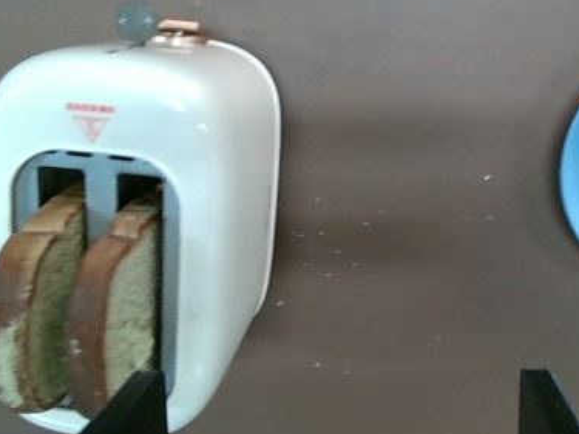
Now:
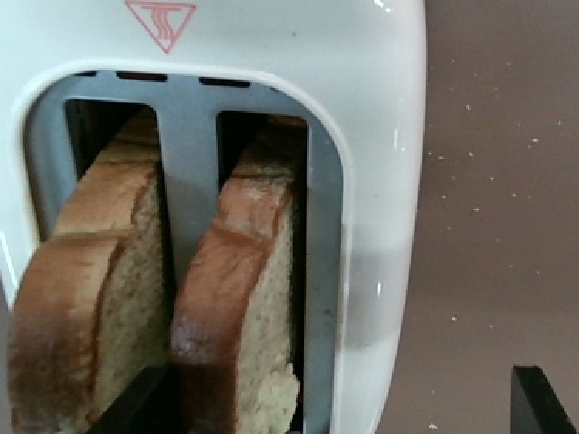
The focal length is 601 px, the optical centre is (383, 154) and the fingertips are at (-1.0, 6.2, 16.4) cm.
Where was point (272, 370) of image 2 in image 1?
[135, 323]
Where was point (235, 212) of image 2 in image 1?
[118, 226]
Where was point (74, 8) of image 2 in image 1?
[48, 119]
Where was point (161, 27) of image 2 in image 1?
[90, 129]
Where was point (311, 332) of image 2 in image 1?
[165, 313]
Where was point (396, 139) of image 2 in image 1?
[214, 191]
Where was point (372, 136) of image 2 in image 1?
[199, 188]
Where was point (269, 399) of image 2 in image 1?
[130, 337]
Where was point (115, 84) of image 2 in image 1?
[64, 158]
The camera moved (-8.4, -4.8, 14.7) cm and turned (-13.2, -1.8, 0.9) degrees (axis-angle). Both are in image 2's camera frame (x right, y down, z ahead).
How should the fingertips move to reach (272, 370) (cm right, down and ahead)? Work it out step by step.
Same point in image 1: (135, 323)
Lens distortion: small
With the camera's turn undone = (135, 323) rotated by (13.2, 1.8, -0.9) degrees = (167, 183)
Parallax in y = 183 − 370 = -187 px
Pixels from centre = 183 − 154 = 29 px
Depth = (focal length × move down − pixels from centre × move ahead) / parallax = (601 × (-4.8) − 29 × 14.7) / (-187) = (-2884.8 − 426.3) / (-187) = -3311.1 / (-187) = 17.7 cm
Right of the camera = (x − centre x) × depth / focal length = (272 − 383) × 17.7 / 601 = -3.3 cm
Down from the camera = (y − centre y) × depth / focal length = (370 − 154) × 17.7 / 601 = 6.4 cm
Offset = (right, down, depth) − fingertips = (-3.3, 6.4, 17.7) − (-1.0, 6.2, 16.4) = (-2.3, 0.2, 1.3) cm
Between the fingers? maybe
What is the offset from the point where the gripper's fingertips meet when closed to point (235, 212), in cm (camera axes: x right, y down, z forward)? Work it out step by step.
Same point in image 1: (118, 226)
Lens distortion: small
With the camera's turn undone = (118, 226) rotated by (13.2, 1.8, -0.9) degrees = (141, 91)
Parallax in y = 91 − 212 = -121 px
Pixels from centre = 91 − 154 = -63 px
Depth = (focal length × move down − pixels from centre × move ahead) / parallax = (601 × (-4.8) − (-63) × 14.7) / (-121) = (-2884.8 − (-926.1)) / (-121) = -1958.7 / (-121) = 16.2 cm
Right of the camera = (x − centre x) × depth / focal length = (235 − 383) × 16.2 / 601 = -4.0 cm
Down from the camera = (y − centre y) × depth / focal length = (212 − 154) × 16.2 / 601 = 1.6 cm
Offset = (right, down, depth) − fingertips = (-4.0, 1.6, 16.2) − (-1.0, 6.2, 16.4) = (-3.0, -4.6, -0.2) cm
Between the fingers? no
